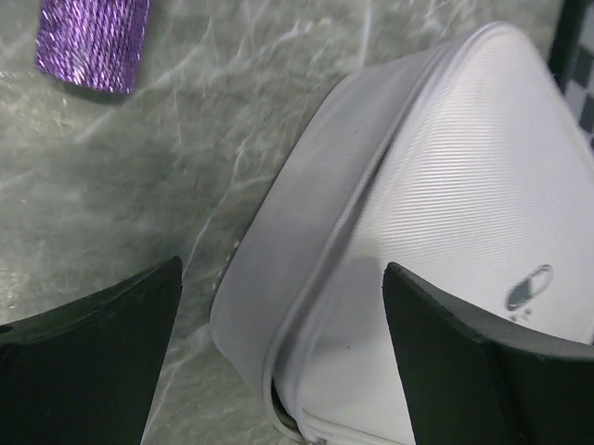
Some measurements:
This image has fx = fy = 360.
distance from point 43,53 to the kit at 464,185? 19.2 cm
I want to know how far the kit at 464,185 is from the camera. 17.4 cm
Between point 444,134 and point 538,15, what's the distance? 28.4 cm
Which is nearer to the camera, would you say: point 43,53 or point 538,15? point 43,53
